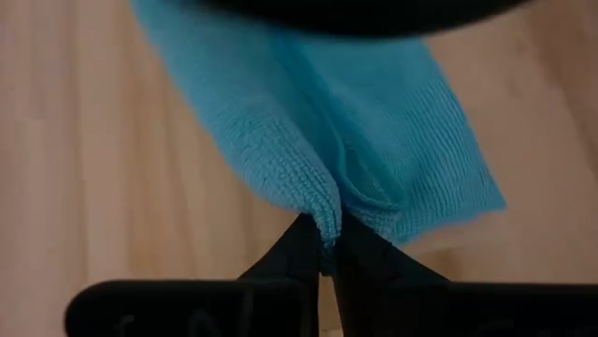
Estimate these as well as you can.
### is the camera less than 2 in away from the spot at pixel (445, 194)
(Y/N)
N.

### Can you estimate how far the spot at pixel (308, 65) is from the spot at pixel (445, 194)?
Roughly 3.3 in.

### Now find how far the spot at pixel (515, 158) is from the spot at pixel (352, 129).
Roughly 3.1 in.

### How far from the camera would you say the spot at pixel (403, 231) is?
Roughly 4.9 in.

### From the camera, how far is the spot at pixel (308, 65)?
Roughly 5.6 in.

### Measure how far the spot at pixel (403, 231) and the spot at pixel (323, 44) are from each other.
Roughly 3.7 in.

